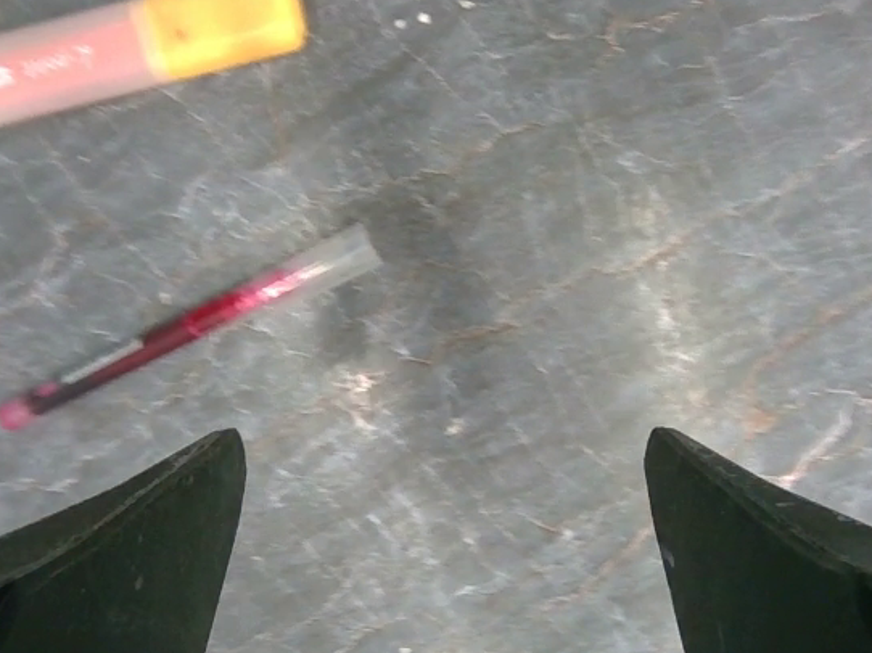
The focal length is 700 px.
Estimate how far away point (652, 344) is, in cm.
23.8
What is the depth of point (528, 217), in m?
0.226
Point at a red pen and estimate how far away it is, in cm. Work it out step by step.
Position in the image: (185, 325)
Edges: (4, 428), (370, 243)
Apparent size = √((370 − 4)² + (428 − 243)²) = 410 px
True size ≈ 14.5 cm
Depth = focal length × true size / apparent size = 700 × 14.5 / 410 = 24.8 cm
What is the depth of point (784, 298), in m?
0.234
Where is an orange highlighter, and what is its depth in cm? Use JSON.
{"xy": [106, 50], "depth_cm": 19.5}
